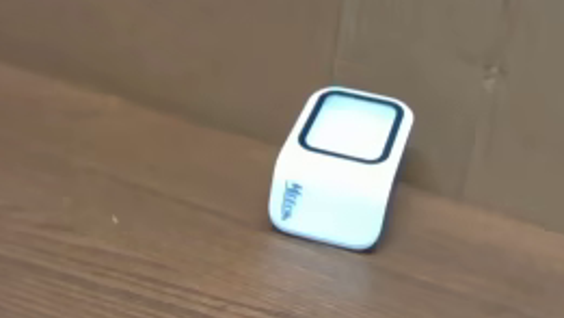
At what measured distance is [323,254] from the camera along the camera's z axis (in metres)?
0.52

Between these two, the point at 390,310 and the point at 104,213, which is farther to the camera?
the point at 104,213

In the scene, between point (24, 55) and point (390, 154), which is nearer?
point (390, 154)

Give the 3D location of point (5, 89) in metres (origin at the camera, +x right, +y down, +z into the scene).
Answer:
(-0.296, -0.073, 0.782)

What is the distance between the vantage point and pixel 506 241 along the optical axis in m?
0.57

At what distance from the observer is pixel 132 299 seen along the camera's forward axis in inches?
17.38

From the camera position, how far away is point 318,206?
0.52m

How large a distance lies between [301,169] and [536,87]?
219 mm

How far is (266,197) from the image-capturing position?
59.7cm

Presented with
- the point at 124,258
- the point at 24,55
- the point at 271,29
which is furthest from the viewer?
the point at 24,55

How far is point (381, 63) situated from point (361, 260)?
21.1 cm

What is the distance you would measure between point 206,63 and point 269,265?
1.017ft

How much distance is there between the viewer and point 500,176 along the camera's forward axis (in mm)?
618

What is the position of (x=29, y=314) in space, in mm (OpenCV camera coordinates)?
(-148, 92, 417)

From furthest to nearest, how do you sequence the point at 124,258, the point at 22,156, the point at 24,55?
1. the point at 24,55
2. the point at 22,156
3. the point at 124,258

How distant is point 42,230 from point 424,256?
0.28 meters

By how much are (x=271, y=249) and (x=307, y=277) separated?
0.04m

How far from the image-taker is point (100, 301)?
17.16 inches

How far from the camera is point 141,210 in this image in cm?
55.2

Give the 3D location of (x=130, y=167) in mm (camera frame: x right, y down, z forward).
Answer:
(-131, 9, 624)

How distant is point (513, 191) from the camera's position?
61.6 cm

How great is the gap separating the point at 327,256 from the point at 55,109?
14.56 inches

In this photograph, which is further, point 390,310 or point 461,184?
point 461,184
